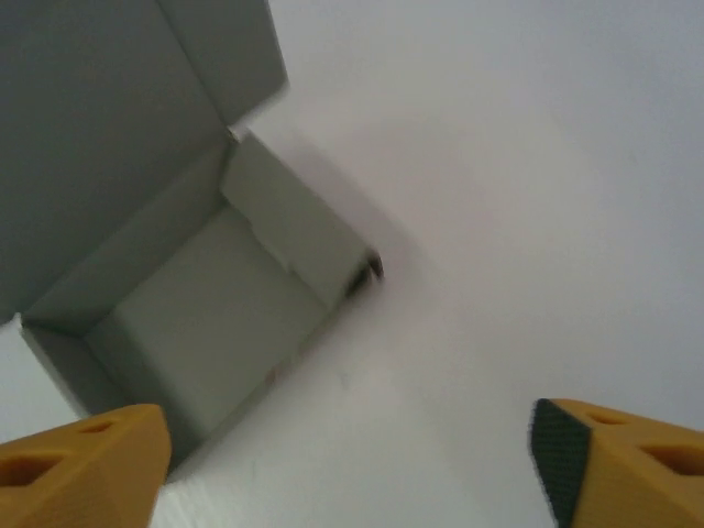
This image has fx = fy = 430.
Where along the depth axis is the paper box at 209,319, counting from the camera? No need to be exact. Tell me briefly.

Looks like 24 cm.

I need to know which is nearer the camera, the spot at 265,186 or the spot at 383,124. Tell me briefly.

the spot at 265,186

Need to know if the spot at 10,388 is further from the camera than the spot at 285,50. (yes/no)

no

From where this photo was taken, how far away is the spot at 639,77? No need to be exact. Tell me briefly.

Approximately 26 cm.

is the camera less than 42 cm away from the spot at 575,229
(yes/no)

yes

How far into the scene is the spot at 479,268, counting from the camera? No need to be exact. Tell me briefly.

Looks like 23 cm.

